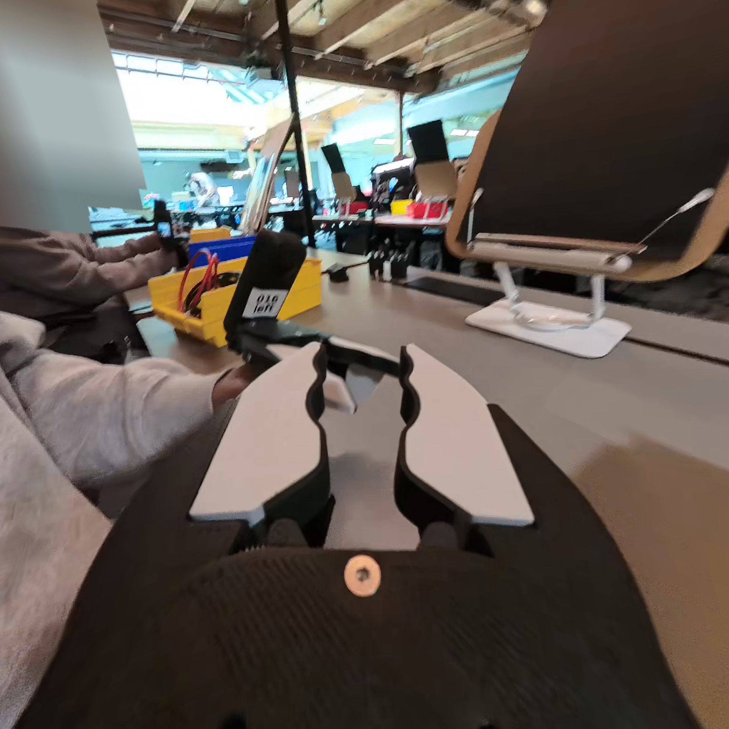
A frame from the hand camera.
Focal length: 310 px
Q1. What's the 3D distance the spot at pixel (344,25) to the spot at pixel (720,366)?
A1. 7.060 m

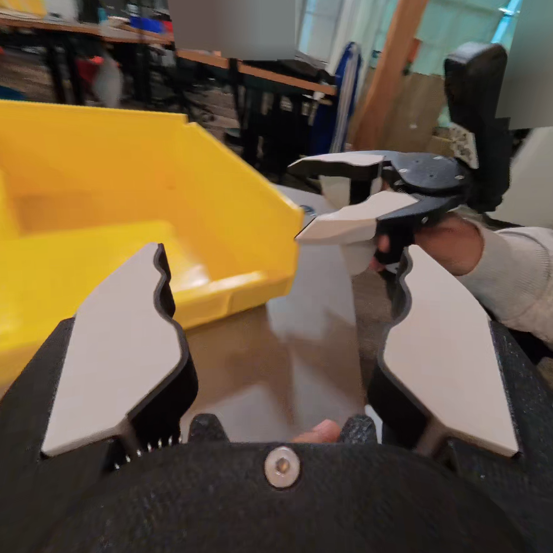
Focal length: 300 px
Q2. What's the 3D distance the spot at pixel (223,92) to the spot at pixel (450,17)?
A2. 3.775 m

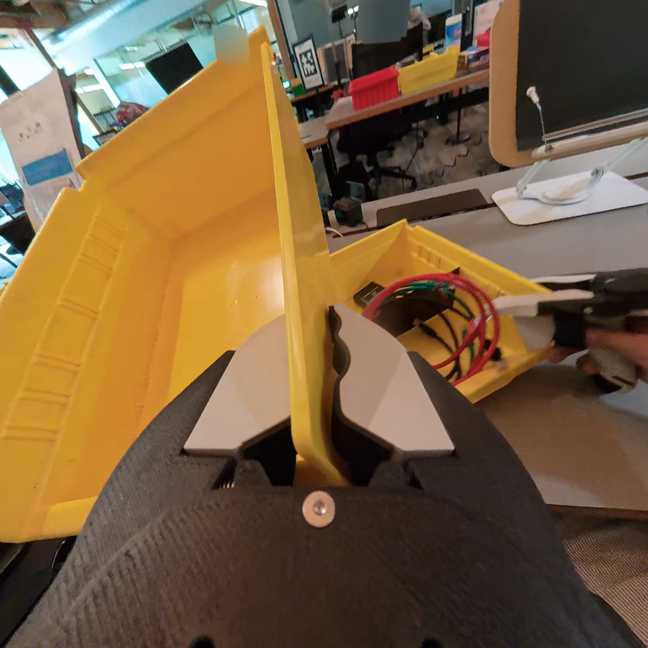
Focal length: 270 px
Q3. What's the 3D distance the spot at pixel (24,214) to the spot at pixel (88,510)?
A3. 4.327 m

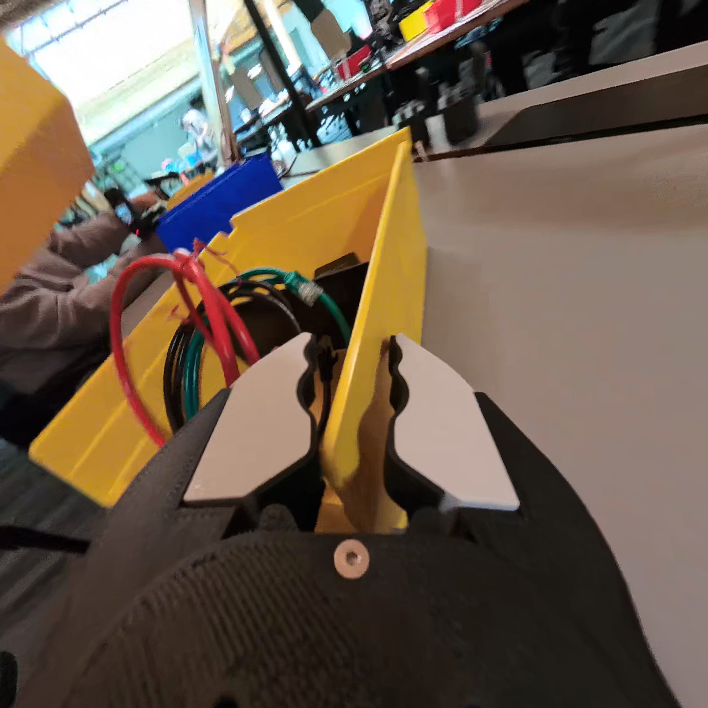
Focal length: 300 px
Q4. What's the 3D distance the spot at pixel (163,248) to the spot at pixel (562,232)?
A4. 0.968 m

